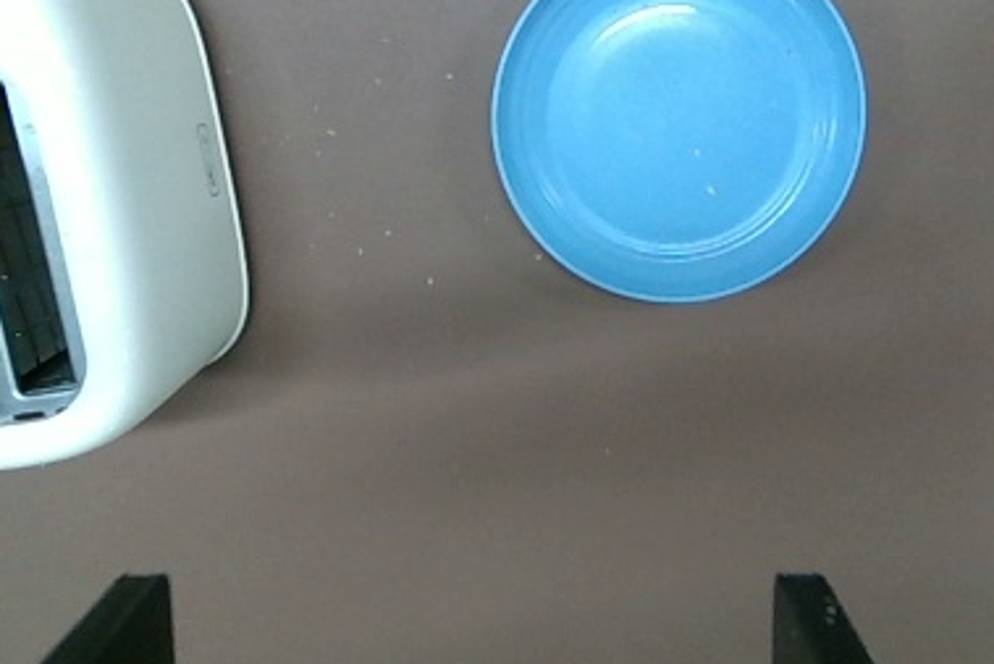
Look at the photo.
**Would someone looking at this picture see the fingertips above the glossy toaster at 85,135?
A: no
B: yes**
A

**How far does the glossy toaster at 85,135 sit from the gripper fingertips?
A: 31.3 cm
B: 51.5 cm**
A

